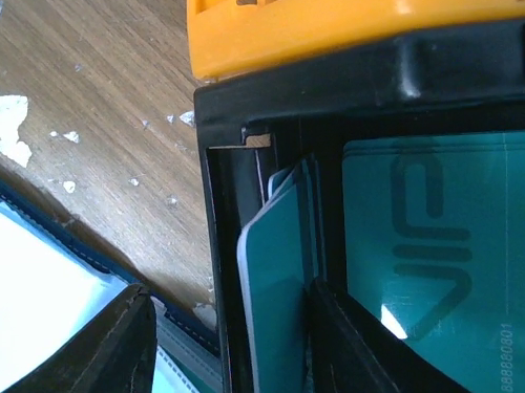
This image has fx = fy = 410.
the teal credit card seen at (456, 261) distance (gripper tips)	65 millimetres
